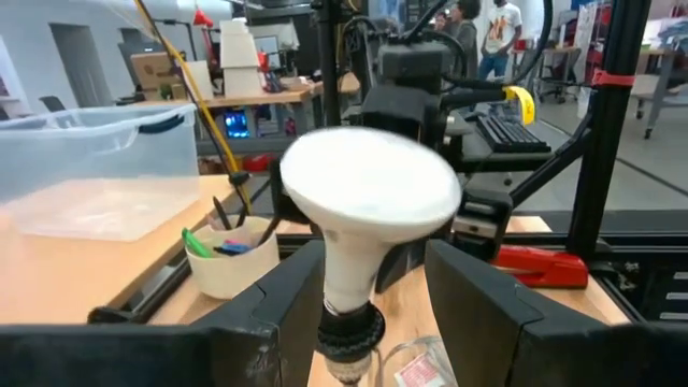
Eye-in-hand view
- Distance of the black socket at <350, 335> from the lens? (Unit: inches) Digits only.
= 9
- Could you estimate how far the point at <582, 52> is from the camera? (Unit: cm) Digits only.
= 510
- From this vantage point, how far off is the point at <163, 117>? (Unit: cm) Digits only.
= 77
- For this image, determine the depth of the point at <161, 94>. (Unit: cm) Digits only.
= 232
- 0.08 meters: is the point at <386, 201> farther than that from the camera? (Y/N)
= Y
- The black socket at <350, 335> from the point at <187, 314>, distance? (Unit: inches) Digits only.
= 17
